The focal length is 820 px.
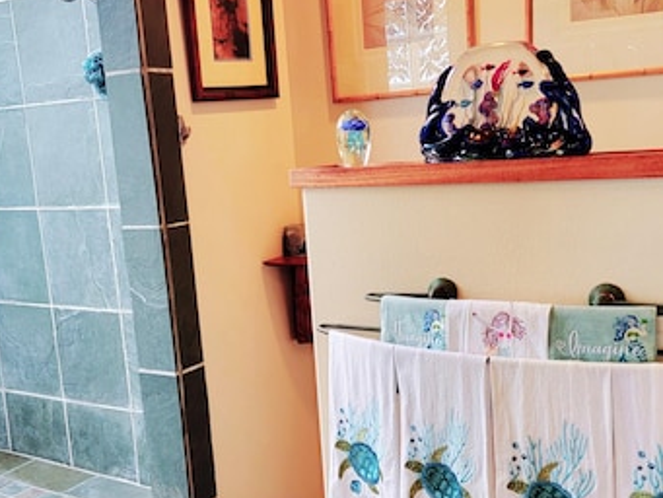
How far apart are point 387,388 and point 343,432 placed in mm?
162

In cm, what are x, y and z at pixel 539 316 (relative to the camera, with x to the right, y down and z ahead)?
(33, 11, 132)

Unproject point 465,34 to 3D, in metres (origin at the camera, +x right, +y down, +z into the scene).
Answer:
(0.35, -0.56, 2.21)

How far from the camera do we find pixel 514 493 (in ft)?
4.49

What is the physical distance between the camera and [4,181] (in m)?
3.33

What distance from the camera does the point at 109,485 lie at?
317cm

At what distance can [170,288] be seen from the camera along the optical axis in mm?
2166

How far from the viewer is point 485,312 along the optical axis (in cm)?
137

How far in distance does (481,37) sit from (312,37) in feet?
1.81

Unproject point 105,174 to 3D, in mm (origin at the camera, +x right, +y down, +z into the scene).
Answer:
(-826, -271, 3026)

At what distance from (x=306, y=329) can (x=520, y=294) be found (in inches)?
48.8

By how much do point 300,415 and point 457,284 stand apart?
1316 mm

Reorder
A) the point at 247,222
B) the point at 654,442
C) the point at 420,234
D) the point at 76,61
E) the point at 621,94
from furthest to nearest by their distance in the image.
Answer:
the point at 76,61 > the point at 247,222 > the point at 621,94 > the point at 420,234 > the point at 654,442

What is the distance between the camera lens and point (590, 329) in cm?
128

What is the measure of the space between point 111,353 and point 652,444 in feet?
7.63

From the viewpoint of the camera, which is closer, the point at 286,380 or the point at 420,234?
the point at 420,234

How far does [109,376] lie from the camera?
316 cm

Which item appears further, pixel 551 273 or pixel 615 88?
pixel 615 88

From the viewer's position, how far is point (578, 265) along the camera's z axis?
1.34 metres

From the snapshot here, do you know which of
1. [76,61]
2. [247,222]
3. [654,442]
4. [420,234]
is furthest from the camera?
[76,61]

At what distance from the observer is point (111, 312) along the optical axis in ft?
10.2

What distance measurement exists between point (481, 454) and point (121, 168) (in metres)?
1.25

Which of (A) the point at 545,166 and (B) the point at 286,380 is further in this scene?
(B) the point at 286,380
